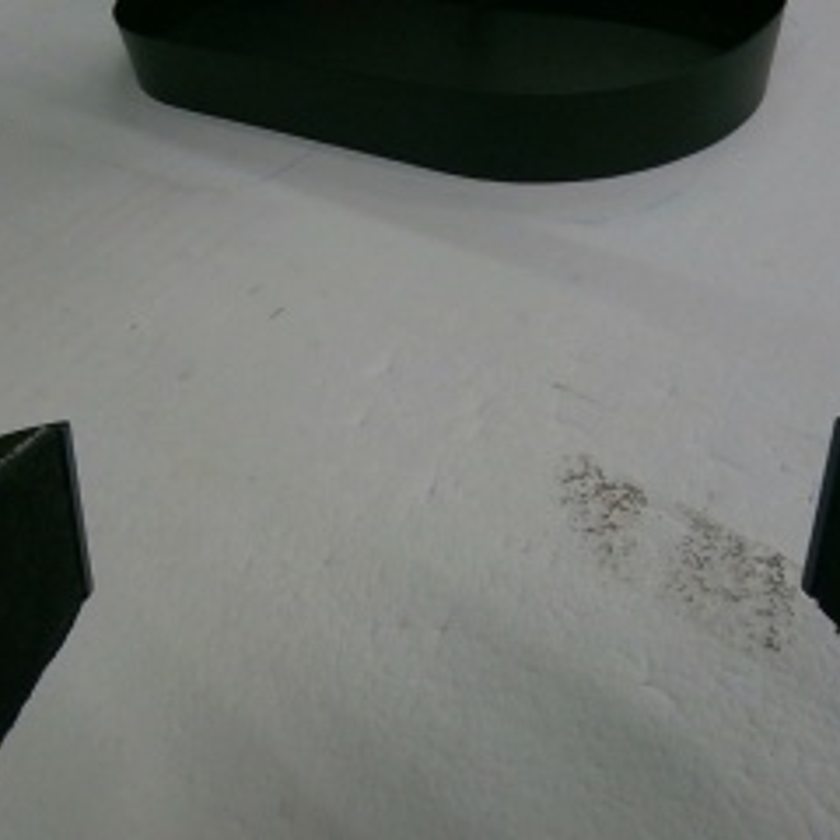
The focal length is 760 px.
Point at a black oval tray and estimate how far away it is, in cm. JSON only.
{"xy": [589, 110], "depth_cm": 22.9}
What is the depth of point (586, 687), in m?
0.14
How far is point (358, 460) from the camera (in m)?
0.18
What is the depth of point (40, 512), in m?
0.08
